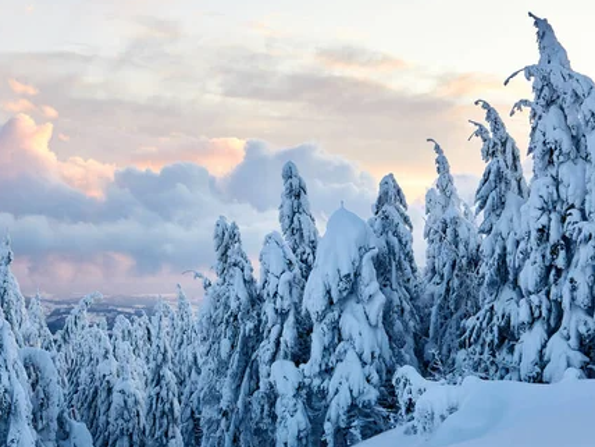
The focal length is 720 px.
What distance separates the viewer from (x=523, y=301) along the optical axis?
82.7ft

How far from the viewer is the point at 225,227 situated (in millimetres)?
37973

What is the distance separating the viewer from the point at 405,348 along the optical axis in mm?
30626

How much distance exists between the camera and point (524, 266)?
2555 centimetres

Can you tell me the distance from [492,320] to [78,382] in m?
34.8

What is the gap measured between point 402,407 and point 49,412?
13.5m

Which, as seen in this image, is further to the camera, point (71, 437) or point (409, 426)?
point (71, 437)

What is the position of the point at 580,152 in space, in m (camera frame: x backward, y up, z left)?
(-26.10, 2.58, -10.31)

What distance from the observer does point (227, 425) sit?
36.5 m

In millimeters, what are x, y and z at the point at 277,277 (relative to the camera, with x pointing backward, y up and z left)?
(-32194, -2431, 899)

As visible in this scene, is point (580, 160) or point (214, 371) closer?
point (580, 160)

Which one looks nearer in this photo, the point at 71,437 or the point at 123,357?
the point at 71,437

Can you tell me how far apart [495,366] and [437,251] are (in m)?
10.7

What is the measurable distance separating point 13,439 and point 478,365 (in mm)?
16350

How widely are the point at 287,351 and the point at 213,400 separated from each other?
32.8 ft

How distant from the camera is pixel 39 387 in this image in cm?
2630

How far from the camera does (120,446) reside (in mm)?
46744

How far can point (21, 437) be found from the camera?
21005 mm

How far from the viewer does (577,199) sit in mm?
24842

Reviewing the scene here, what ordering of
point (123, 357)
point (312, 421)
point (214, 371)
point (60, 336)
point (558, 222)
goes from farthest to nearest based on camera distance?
point (60, 336) > point (123, 357) > point (214, 371) > point (312, 421) > point (558, 222)

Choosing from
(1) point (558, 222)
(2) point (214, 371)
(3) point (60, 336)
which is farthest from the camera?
(3) point (60, 336)

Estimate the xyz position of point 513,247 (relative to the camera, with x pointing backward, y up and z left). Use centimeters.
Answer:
(-2669, -88, -806)

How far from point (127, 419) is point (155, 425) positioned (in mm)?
2988
